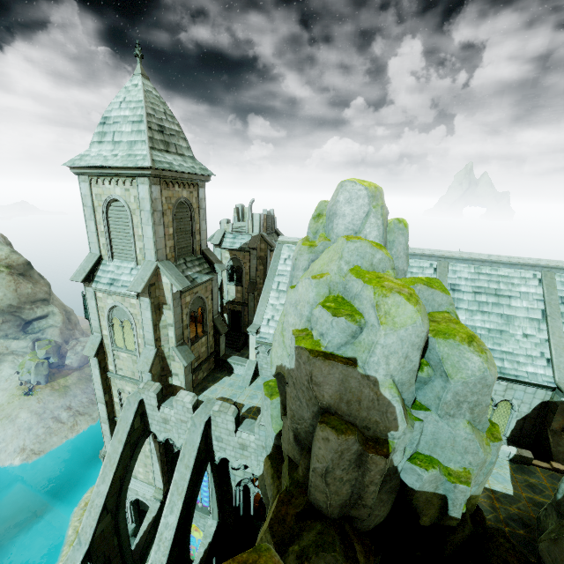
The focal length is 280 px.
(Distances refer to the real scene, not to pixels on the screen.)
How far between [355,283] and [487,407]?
18.2 feet

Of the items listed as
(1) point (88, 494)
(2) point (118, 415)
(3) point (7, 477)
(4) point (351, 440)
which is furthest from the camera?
(3) point (7, 477)

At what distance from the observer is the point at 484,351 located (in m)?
8.20

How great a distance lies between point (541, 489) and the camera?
528 inches

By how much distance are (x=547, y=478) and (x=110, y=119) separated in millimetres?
29143

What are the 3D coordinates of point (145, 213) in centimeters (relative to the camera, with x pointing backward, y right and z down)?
(-1493, -721, -362)

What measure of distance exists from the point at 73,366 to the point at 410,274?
216 feet

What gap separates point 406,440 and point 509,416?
13643mm

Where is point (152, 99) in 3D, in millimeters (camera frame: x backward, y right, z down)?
(-15609, -7146, -10122)

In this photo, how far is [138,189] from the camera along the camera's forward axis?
14656 mm

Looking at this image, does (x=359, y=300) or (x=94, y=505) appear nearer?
(x=359, y=300)

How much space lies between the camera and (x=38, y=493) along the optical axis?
139 ft

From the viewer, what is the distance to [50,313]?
59594mm

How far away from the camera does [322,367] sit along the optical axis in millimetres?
7953

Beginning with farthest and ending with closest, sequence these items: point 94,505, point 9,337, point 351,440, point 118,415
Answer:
point 9,337 → point 118,415 → point 94,505 → point 351,440

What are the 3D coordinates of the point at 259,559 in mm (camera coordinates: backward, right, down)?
(-6188, -493, 6081)

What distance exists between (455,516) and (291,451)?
5.75m

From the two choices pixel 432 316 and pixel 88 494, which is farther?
pixel 88 494

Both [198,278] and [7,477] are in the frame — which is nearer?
[198,278]

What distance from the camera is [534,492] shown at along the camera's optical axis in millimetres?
13273

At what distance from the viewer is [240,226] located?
29.6 meters

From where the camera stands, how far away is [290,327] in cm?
1062

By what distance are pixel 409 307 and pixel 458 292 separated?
45.5 feet
